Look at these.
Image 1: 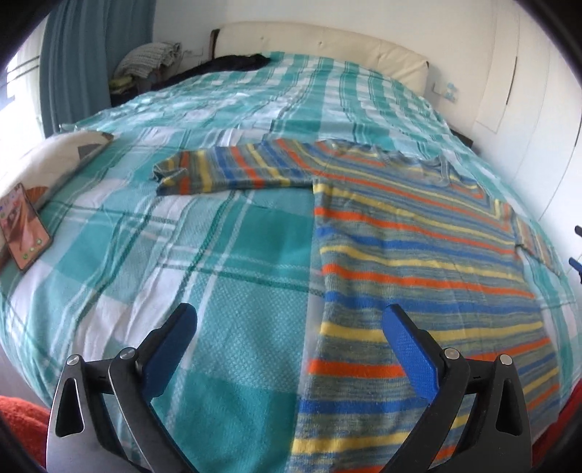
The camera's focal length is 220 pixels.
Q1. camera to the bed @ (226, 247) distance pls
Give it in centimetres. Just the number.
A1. 18.3

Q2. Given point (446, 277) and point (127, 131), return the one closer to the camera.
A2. point (446, 277)

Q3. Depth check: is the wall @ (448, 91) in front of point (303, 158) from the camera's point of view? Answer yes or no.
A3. no

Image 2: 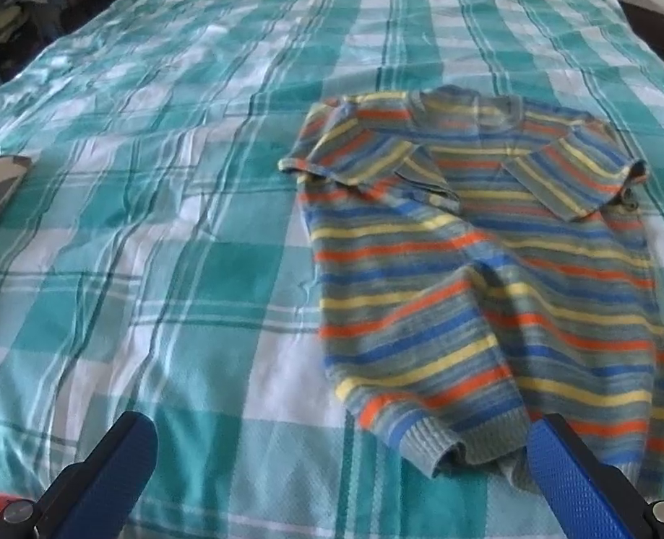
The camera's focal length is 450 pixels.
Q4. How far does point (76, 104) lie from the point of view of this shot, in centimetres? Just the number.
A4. 66.7

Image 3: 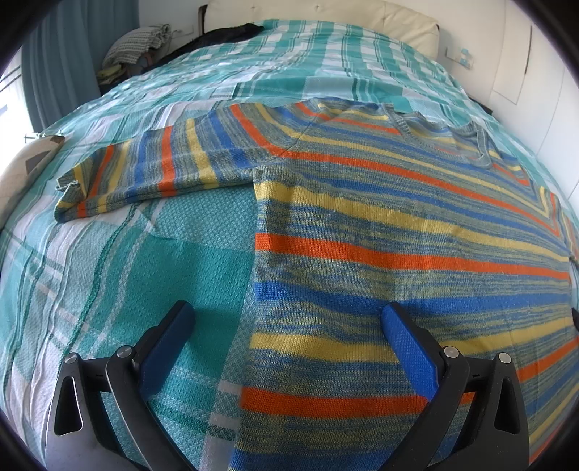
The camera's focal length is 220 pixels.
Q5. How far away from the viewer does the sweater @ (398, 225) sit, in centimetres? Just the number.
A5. 11.7

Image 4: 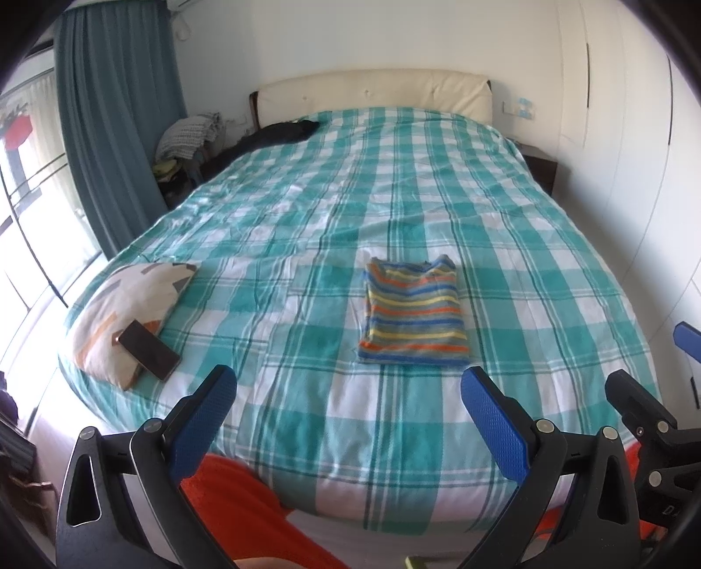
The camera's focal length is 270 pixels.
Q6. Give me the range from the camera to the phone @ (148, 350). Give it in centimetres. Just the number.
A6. 43.4

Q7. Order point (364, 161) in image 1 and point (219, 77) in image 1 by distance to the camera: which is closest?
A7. point (364, 161) in image 1

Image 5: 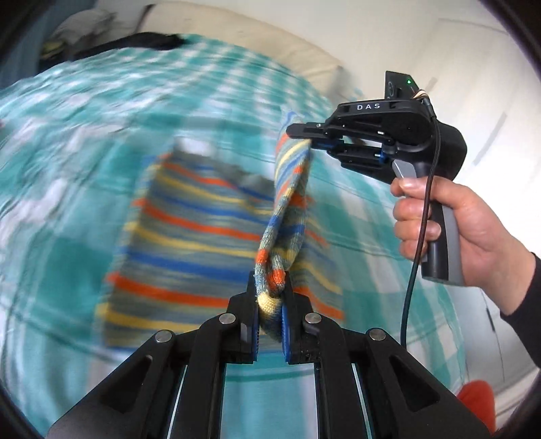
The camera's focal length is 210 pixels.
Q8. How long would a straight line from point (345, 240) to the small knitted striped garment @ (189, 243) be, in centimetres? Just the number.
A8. 22.9

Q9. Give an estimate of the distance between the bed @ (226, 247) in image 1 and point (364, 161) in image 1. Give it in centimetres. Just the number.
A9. 27.1

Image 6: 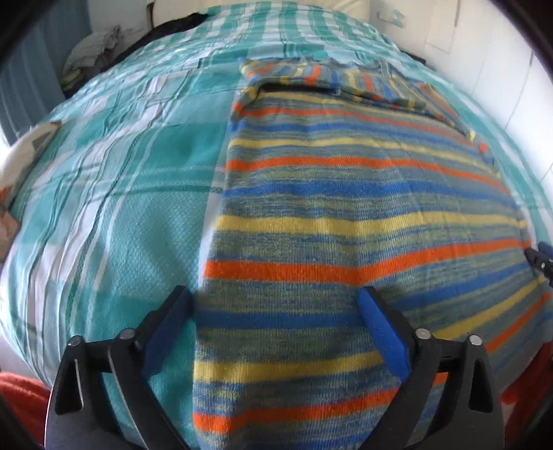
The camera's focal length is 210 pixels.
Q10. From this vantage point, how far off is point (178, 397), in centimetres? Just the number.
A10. 8.1

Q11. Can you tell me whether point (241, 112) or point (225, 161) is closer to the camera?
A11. point (225, 161)

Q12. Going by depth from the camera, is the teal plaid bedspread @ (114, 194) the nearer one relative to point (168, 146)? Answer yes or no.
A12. yes

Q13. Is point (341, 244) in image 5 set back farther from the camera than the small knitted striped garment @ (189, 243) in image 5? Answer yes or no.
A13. yes

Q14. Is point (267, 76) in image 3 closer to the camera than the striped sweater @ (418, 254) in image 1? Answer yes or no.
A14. no

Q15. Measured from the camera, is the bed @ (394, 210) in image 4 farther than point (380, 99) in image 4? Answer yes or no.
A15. no

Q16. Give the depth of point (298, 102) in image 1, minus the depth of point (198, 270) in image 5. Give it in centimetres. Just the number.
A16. 47.8

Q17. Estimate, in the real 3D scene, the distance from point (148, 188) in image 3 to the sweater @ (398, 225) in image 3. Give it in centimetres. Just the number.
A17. 16.1

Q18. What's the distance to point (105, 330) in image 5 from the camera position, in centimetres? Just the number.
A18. 10.0

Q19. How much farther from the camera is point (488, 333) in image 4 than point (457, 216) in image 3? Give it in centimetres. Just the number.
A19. 29.6

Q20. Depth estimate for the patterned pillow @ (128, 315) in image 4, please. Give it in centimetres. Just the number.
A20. 46.2

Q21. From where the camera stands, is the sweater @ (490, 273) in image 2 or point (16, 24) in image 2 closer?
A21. sweater @ (490, 273) in image 2

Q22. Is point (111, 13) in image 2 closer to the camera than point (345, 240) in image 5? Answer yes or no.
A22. no

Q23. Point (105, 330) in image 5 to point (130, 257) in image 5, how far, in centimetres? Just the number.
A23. 6.7

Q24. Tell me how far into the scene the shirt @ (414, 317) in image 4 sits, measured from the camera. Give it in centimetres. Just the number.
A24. 45.0

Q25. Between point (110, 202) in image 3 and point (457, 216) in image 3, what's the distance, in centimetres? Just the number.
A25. 25.4

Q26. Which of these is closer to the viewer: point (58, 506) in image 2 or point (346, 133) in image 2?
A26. point (58, 506) in image 2

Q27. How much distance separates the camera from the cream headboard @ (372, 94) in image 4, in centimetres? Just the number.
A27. 134.8

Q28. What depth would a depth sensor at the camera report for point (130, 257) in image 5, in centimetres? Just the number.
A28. 14.7

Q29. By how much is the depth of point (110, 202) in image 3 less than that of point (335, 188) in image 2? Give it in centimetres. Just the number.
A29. 31.8

